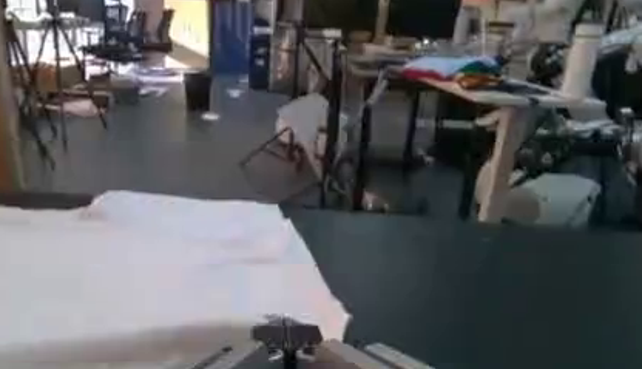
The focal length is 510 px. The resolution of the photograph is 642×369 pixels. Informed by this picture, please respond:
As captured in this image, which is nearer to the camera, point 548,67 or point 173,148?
point 548,67

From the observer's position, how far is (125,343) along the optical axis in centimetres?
29.9

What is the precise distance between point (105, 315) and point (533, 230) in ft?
1.416

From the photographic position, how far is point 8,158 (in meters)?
1.017

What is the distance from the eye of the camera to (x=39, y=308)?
1.072 ft

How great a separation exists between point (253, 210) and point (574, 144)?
1222 millimetres

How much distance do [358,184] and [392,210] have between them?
654mm

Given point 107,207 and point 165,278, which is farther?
point 107,207

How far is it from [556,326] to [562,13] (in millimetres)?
2700

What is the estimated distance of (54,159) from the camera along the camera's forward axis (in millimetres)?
3400

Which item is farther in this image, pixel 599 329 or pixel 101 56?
pixel 101 56

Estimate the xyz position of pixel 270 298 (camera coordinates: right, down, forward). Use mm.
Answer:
(-38, 85, 369)

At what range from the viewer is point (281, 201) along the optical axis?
9.629ft

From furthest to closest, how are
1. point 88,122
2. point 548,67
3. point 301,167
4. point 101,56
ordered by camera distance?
point 101,56 → point 88,122 → point 301,167 → point 548,67

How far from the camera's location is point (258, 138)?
435.6 centimetres

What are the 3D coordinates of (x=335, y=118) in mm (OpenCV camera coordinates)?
(59, -308, 2404)

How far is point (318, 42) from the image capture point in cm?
395.2

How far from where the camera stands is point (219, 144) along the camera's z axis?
406.7 centimetres

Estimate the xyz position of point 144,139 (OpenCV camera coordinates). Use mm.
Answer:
(-1478, -374, 4074)

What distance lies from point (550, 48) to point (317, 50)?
1.758 m

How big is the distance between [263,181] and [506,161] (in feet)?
6.116

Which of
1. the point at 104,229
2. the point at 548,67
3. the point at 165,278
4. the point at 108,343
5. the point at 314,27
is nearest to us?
the point at 108,343

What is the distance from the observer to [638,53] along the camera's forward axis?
1971 mm
